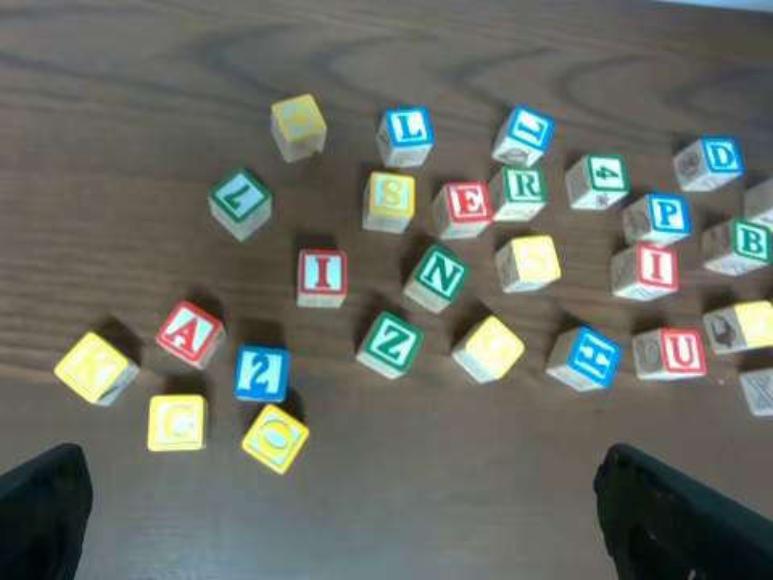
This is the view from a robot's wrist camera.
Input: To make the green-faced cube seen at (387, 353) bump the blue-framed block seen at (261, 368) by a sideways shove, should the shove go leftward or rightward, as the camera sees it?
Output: Leftward.
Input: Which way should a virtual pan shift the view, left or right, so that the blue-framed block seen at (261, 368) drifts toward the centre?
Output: Left.
